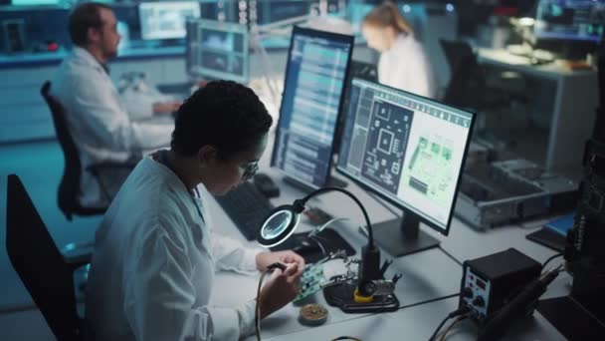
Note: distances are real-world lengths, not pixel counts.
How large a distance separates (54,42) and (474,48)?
12.7ft

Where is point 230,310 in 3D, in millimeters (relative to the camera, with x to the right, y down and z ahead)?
(-153, 297, 1128)

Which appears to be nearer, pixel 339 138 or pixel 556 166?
pixel 339 138

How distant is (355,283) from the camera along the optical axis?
128cm

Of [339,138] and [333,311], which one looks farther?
[339,138]

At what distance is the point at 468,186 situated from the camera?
173 cm

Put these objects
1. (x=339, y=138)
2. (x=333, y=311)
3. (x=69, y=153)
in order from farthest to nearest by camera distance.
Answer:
(x=69, y=153) > (x=339, y=138) > (x=333, y=311)

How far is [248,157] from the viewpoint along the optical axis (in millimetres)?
1114

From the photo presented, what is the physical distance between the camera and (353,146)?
158cm

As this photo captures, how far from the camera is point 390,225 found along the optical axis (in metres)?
1.60

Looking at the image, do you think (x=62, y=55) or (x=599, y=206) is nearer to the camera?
(x=599, y=206)

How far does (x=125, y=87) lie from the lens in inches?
130

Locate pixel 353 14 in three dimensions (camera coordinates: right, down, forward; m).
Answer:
(0.55, -1.68, 5.73)

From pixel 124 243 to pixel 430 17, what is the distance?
4.97 m

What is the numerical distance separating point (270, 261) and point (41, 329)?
0.61 m

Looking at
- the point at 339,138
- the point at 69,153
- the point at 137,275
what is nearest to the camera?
the point at 137,275

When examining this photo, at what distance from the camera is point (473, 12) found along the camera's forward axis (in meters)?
5.56

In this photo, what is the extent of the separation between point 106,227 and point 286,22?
1495 millimetres

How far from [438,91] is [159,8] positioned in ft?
8.59

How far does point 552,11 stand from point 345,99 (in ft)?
11.5

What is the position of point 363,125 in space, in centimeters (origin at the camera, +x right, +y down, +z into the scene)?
(18, -13, 153)

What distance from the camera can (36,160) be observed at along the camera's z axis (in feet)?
13.8

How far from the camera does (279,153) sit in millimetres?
1961
